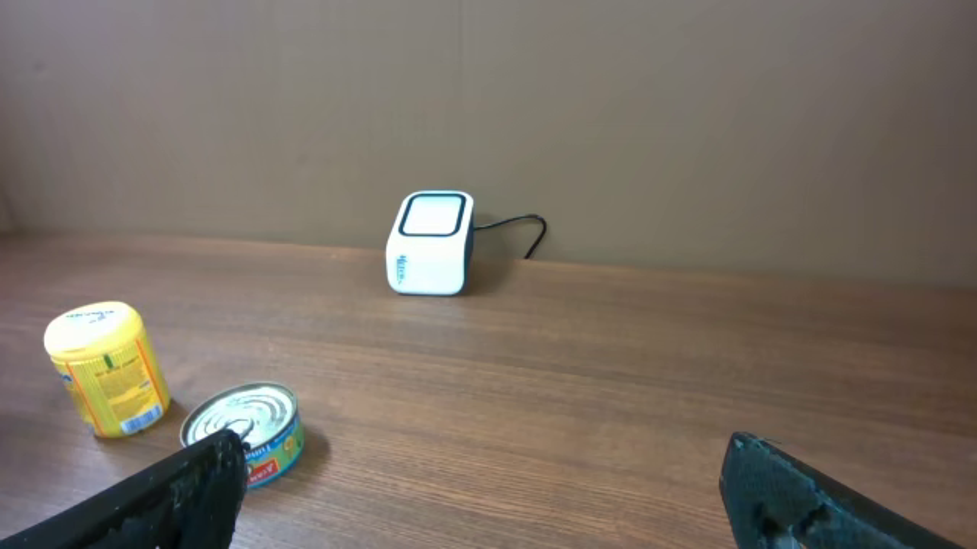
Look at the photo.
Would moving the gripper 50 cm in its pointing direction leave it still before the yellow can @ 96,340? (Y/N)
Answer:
N
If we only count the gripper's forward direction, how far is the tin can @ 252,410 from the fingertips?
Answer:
19.7 cm
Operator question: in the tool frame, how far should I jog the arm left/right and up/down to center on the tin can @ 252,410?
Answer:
left: 16.1 cm; down: 15.7 cm
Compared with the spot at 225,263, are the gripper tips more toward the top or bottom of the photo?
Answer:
bottom
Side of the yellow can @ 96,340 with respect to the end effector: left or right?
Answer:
left
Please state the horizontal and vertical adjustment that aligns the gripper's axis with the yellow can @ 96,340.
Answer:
left: 26.7 cm; down: 11.1 cm
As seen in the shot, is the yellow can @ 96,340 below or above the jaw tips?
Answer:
above
